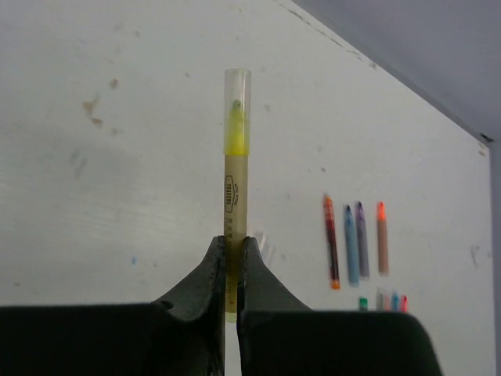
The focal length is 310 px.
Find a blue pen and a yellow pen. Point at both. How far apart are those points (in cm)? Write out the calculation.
Blue pen: pixel (354, 269), depth ≈ 39.2 cm
Yellow pen: pixel (237, 78), depth ≈ 13.2 cm
Gap in the image plane ≈ 20.2 cm
Depth gap = 39.2 − 13.2 = 26.0 cm
Total distance = √(gap in the image plane² + depth gap²) = √(20.2² + 26.0²) = 32.9 cm
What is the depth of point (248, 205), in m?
0.322
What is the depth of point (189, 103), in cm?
29.6
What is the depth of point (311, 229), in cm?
36.8
